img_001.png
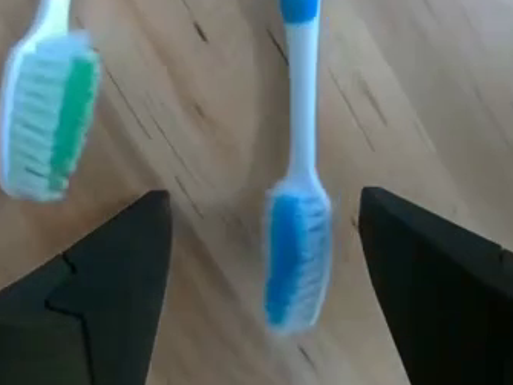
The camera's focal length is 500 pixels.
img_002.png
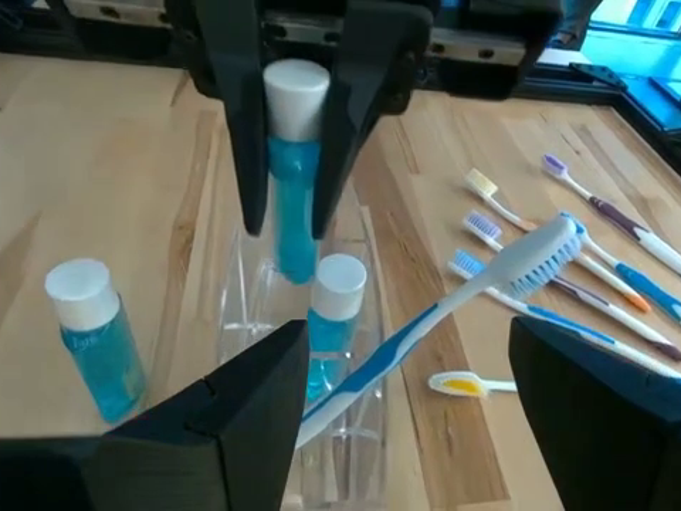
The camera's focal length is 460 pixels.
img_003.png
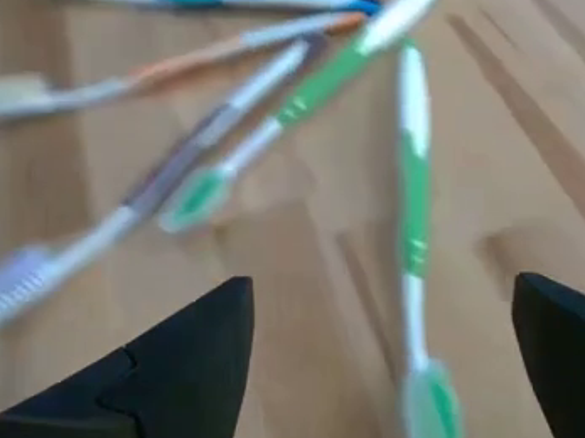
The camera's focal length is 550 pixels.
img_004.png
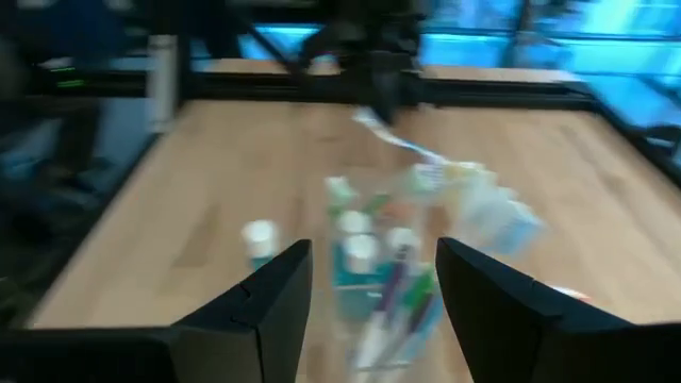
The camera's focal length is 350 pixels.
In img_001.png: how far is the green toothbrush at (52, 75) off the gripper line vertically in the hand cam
Looks like 3.1 centimetres up.
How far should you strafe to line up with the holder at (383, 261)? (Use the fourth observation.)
1.5 centimetres to the right, more or less.
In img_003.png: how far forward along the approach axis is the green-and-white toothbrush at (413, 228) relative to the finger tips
Still 9.2 centimetres.
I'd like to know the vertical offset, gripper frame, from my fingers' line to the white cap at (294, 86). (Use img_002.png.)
Should be 5.5 centimetres up.
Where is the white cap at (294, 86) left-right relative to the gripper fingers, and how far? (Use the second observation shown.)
Probably 3.2 centimetres to the left.
